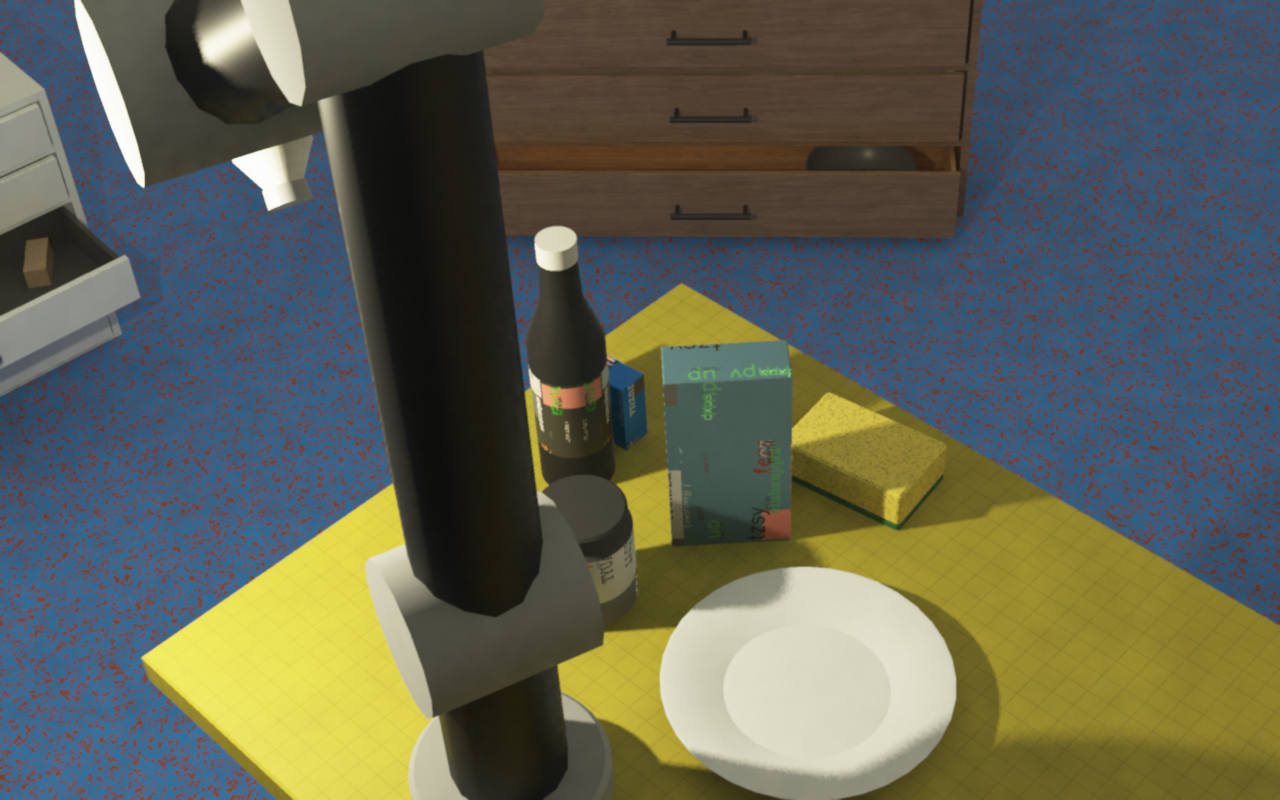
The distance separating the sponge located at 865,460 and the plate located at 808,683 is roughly 20 cm.
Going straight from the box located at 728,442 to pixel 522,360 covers 169 cm.
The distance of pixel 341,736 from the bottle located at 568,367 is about 31 cm.
